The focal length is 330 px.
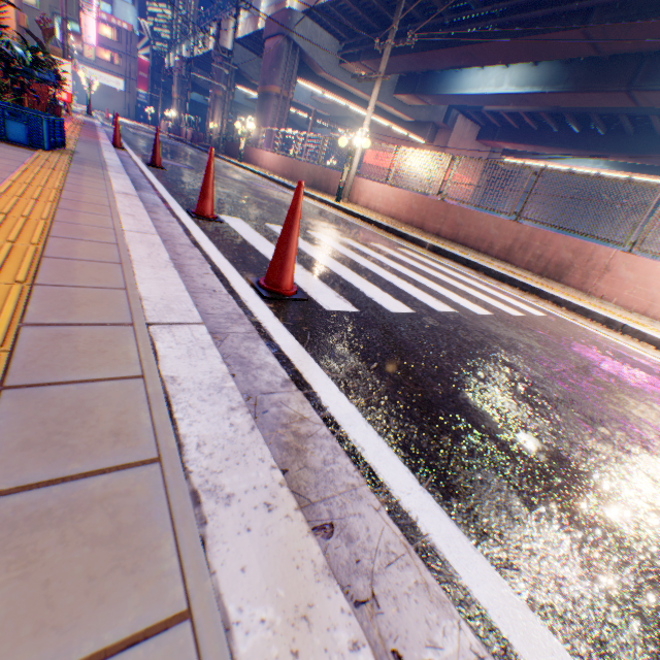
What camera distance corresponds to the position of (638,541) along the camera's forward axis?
1.31 m

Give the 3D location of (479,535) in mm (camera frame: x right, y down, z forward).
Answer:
(508, 701, 1125)

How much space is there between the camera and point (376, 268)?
459 centimetres

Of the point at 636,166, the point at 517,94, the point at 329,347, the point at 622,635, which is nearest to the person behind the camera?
the point at 622,635

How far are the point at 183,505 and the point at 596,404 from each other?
2.87m

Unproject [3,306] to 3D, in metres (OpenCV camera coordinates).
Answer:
(-1.15, -0.08, 1.16)

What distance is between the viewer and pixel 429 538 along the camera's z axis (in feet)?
3.48

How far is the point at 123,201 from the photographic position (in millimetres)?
3043

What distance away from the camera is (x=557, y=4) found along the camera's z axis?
1245 cm

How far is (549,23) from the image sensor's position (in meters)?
12.7

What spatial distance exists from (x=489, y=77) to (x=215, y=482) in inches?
1057

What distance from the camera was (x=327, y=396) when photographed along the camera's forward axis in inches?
62.8

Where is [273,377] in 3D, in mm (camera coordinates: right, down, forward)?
(-270, 230, 1586)

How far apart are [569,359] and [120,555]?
3.86m

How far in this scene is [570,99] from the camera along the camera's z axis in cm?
1750

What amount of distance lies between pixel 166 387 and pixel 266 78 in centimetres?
2896

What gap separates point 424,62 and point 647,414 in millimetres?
22603

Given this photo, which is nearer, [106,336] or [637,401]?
[106,336]

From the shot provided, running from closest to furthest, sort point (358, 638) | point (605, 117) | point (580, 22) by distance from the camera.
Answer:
point (358, 638) → point (580, 22) → point (605, 117)

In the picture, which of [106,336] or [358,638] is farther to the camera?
[106,336]

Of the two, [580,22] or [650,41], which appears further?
[580,22]

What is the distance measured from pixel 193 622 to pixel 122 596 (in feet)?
0.42

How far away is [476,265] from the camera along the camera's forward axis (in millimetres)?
6984
